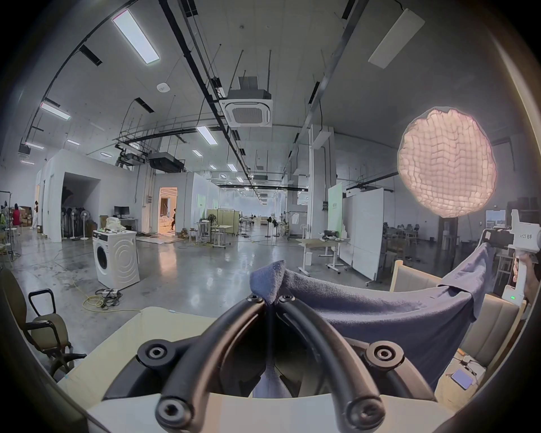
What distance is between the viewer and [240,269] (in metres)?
3.472

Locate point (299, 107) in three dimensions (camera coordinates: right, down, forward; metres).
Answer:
(1.073, -4.027, 4.961)

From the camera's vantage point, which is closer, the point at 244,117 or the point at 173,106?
the point at 244,117

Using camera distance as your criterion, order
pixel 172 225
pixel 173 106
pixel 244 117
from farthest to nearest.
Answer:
pixel 172 225, pixel 173 106, pixel 244 117

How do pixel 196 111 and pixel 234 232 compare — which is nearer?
pixel 196 111

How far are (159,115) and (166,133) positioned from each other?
6.324 feet

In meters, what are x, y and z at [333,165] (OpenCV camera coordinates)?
(2.638, -2.144, 6.183)

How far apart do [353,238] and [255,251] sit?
122.04 inches

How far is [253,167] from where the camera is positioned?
7.886 meters

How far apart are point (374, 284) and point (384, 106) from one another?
564.3 cm

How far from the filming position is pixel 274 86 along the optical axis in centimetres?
398.5

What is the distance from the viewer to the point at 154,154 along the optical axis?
5.210 m

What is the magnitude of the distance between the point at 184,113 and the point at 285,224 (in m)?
6.447

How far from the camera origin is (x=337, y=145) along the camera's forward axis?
6.753 meters

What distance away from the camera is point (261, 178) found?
7566mm

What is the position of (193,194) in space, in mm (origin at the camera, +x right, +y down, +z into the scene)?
(-3340, -982, 6392)

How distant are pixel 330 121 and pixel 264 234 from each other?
5.667 meters

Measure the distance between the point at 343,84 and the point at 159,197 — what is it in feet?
27.949

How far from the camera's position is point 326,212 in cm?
609.6

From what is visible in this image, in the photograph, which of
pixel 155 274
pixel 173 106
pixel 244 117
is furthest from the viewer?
pixel 173 106

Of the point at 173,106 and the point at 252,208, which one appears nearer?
the point at 173,106

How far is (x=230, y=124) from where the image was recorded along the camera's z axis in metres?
3.241

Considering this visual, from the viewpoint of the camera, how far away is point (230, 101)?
2.458 meters
